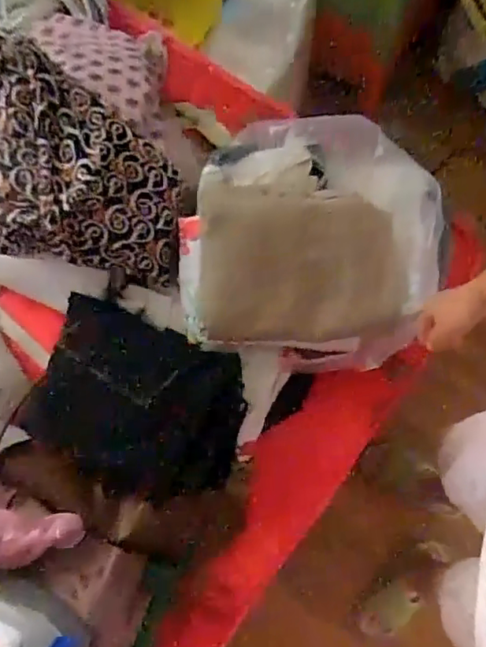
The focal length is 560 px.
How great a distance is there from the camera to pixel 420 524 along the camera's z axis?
872mm

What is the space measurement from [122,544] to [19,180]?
53.0 centimetres

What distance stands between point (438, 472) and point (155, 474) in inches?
17.47

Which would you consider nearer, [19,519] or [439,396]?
[19,519]

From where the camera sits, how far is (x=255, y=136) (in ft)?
2.809

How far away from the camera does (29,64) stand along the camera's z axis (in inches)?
30.52

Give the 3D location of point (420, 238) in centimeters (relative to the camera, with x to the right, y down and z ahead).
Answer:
(25.7, -12.0, 79.7)

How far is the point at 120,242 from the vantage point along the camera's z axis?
807 mm

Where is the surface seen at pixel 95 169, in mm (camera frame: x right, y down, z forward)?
(-193, -201, 771)

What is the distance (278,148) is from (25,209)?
360 millimetres

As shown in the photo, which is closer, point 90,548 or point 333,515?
point 90,548

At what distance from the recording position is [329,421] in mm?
848

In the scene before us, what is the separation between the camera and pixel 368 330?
81.4cm

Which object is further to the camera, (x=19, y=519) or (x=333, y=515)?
(x=333, y=515)

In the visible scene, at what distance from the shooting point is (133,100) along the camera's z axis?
0.894 metres

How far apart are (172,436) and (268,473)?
6.34 inches

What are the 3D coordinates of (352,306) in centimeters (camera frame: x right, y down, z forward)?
(16.1, -2.2, 80.7)

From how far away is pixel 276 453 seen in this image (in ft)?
2.803

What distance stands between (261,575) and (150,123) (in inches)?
29.04

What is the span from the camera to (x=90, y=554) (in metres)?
0.747

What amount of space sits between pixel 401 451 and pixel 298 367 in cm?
21.6
